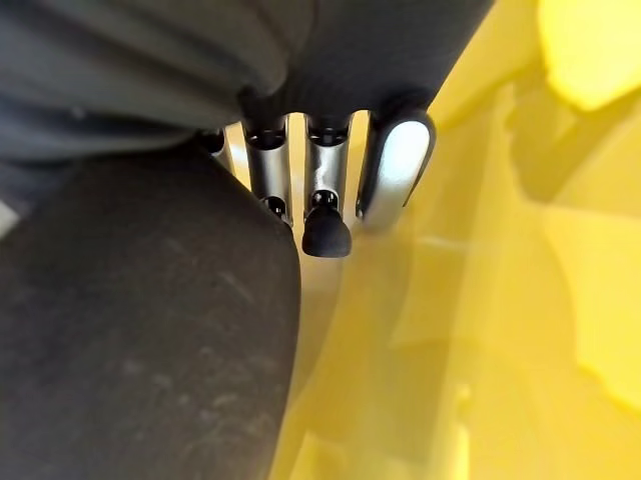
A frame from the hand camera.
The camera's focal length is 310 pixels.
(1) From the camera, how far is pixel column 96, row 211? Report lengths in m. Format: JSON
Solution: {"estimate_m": 0.045}
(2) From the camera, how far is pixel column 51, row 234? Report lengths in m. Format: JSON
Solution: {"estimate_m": 0.040}
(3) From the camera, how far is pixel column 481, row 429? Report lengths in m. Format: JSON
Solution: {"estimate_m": 0.129}
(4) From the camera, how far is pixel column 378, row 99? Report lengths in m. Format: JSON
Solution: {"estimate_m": 0.076}
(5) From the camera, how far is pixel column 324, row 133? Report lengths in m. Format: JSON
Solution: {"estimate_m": 0.093}
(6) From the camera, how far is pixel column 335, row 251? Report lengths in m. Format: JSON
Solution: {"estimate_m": 0.108}
